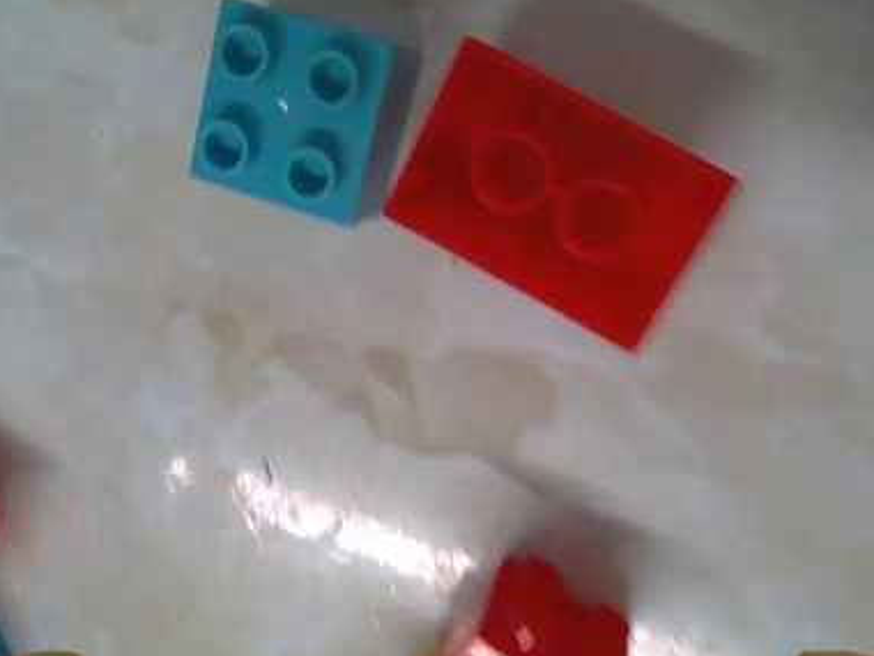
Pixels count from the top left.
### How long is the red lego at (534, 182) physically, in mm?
Estimated 47 millimeters.

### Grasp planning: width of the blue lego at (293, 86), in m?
About 0.032 meters, judging by the image.

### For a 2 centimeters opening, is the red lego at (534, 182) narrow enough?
no

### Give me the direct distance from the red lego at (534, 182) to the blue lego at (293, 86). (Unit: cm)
Around 4.4 centimeters, point to point.

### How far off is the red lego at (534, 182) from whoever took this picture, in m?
Maybe 0.145 meters.

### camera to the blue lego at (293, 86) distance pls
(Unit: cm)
Close to 15.2 centimeters.

